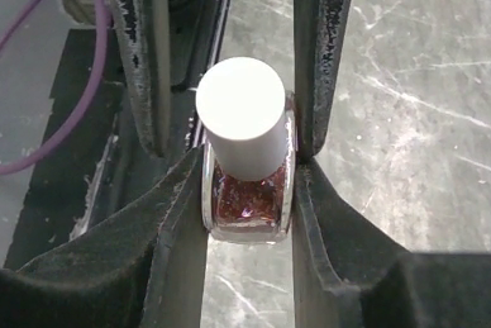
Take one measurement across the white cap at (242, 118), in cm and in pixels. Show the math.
Real span ≈ 1.4 cm
Endpoints: (201, 121), (284, 117)
Span in the image = √((284 − 201)² + (121 − 117)²) = 83 px
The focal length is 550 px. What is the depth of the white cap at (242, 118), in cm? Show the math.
Depth = focal length × real span ÷ span in the image = 550 × 1.4 ÷ 83 = 9.3 cm
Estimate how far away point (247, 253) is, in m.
0.381
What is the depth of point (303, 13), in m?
0.125
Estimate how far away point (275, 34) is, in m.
0.449
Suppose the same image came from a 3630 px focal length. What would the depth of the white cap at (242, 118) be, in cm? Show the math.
Depth = focal length × real span ÷ span in the image = 3630 × 1.4 ÷ 83 = 61.2 cm
